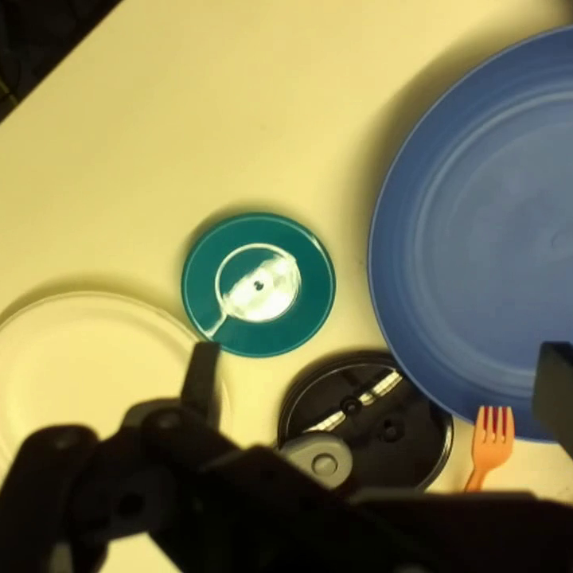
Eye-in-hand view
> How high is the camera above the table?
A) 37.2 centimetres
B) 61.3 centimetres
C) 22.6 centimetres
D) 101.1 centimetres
A) 37.2 centimetres
